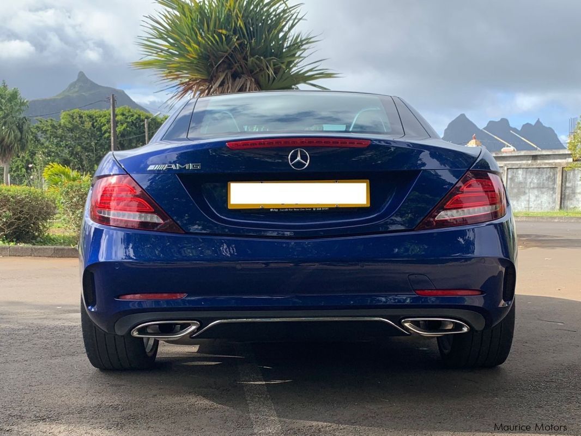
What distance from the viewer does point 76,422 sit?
8.21ft

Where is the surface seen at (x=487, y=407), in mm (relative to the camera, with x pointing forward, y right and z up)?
(2660, 801, -769)

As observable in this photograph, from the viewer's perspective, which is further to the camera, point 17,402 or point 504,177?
point 504,177

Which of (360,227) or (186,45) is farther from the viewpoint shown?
(186,45)

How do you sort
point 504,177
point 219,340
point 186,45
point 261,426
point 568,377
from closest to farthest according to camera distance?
point 261,426
point 568,377
point 219,340
point 186,45
point 504,177

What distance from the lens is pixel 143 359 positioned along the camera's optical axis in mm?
3209

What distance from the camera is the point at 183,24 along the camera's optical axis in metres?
12.3

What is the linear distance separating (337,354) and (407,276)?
1234 millimetres

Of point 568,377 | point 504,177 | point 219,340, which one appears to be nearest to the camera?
point 568,377

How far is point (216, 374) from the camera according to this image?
10.5ft

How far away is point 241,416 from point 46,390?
98 centimetres

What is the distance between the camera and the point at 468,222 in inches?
101

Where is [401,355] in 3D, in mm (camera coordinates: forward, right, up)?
(3592, 612, -754)

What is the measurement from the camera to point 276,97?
3582 millimetres

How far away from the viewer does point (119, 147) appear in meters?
68.2

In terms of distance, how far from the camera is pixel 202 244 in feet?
8.21

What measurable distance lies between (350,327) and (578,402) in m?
1.01

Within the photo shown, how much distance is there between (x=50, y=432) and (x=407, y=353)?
198 cm

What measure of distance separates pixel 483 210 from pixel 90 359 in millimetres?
1950

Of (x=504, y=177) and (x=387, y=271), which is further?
(x=504, y=177)

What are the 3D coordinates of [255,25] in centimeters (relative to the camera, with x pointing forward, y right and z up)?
(1266, -68, 371)

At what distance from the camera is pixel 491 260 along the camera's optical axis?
2559mm

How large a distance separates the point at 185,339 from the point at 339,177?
6.39ft
